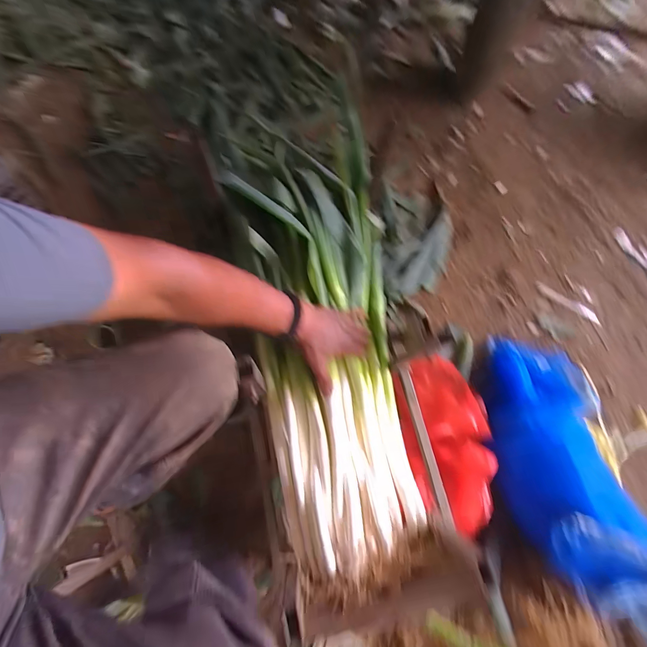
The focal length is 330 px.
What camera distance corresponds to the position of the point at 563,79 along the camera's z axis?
132.4cm

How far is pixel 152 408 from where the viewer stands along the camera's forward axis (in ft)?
1.177

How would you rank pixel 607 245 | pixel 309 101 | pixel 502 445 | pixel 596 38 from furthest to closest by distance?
pixel 596 38, pixel 309 101, pixel 607 245, pixel 502 445

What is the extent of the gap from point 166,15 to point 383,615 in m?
1.635

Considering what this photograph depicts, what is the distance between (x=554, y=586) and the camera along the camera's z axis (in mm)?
478

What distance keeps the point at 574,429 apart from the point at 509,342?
0.770ft

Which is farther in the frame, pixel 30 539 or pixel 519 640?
pixel 519 640

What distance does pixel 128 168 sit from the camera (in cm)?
91.1

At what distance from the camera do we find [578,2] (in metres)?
1.353

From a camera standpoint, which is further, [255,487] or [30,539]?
[255,487]

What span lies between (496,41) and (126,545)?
1736 millimetres

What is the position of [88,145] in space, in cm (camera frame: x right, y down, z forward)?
(-65.3, -49.4, 90.7)

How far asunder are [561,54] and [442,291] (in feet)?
4.364

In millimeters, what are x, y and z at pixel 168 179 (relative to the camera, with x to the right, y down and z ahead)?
(-429, -398, 899)

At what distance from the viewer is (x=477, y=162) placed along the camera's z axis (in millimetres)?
1116

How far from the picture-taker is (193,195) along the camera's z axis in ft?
2.790

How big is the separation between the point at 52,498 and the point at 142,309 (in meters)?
0.218

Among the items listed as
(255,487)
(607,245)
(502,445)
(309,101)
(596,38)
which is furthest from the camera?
(596,38)

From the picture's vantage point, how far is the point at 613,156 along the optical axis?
1.172m

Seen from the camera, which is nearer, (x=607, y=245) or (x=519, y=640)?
(x=519, y=640)

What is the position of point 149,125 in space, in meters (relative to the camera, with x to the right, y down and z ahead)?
(-0.553, -0.630, 1.038)

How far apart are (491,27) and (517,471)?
1.354 m

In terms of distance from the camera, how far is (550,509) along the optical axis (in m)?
0.777
